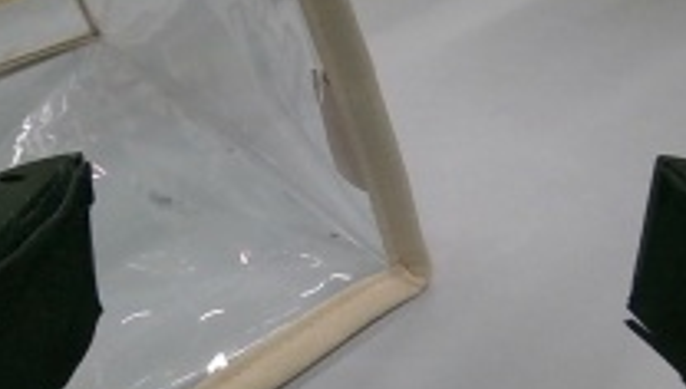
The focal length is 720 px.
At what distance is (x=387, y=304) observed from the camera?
0.191m

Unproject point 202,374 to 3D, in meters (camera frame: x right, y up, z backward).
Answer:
(-0.036, -0.046, -0.184)

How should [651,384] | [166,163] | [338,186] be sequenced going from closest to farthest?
[651,384] < [338,186] < [166,163]

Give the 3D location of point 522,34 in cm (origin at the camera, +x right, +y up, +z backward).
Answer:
(7.6, 6.8, -30.8)

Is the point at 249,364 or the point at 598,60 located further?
the point at 598,60

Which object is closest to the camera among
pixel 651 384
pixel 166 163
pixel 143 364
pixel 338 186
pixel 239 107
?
pixel 651 384

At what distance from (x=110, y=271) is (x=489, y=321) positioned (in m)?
0.114

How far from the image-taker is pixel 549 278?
0.195 m

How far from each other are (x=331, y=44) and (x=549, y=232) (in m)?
0.091

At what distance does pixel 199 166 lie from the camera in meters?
0.257

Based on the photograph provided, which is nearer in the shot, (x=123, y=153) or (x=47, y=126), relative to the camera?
(x=123, y=153)

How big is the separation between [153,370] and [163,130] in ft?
0.394

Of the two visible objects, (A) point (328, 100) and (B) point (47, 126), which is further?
(B) point (47, 126)

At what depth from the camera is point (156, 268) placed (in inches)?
8.50

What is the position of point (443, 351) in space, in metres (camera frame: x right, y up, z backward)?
(0.025, -0.039, -0.180)

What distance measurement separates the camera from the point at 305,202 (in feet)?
0.764

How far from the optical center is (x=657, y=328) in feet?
0.318

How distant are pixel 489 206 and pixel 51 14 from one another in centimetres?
29.3

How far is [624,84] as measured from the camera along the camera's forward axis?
26.7cm

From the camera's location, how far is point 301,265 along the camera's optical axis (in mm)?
211

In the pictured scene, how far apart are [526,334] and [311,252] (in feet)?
0.220

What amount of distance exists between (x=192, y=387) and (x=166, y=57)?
19.4 cm

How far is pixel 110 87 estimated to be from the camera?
12.46 inches
